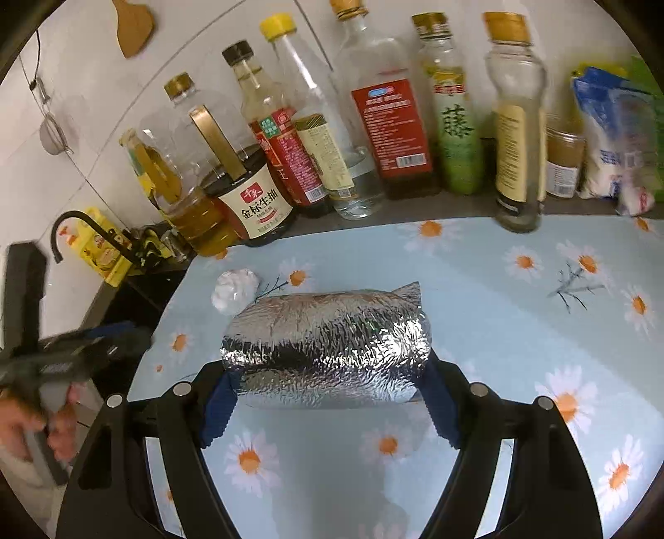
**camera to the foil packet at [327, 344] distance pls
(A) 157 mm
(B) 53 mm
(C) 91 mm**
(C)

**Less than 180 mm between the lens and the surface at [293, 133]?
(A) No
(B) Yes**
(A)

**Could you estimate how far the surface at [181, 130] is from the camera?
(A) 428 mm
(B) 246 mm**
(B)

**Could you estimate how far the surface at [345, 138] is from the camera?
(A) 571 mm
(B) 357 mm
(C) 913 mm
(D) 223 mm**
(D)

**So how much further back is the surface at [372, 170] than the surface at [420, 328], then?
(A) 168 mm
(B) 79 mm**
(A)

